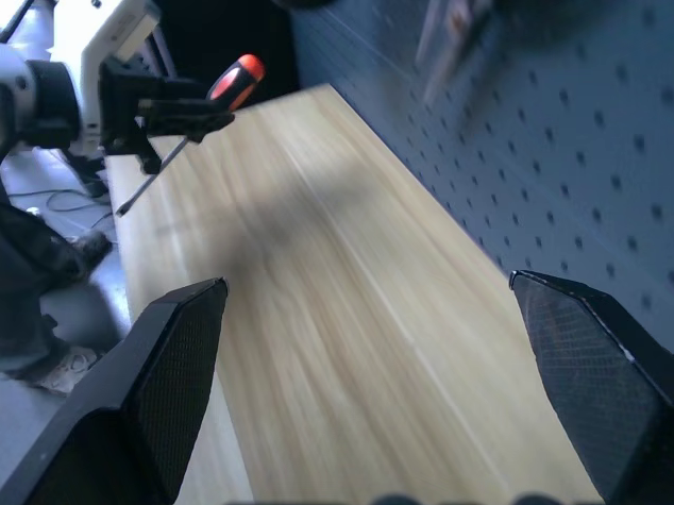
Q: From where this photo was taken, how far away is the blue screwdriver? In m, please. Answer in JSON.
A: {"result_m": null}
